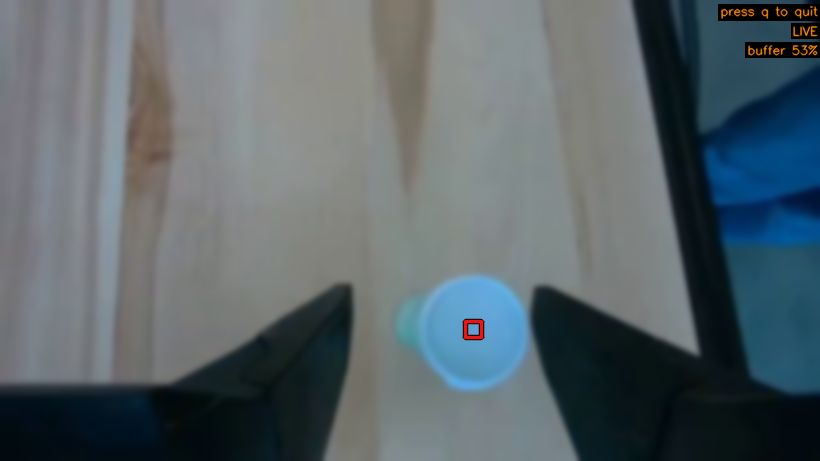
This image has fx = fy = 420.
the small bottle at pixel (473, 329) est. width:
2.6 centimeters.
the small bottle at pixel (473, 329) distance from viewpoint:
9.5 centimeters.
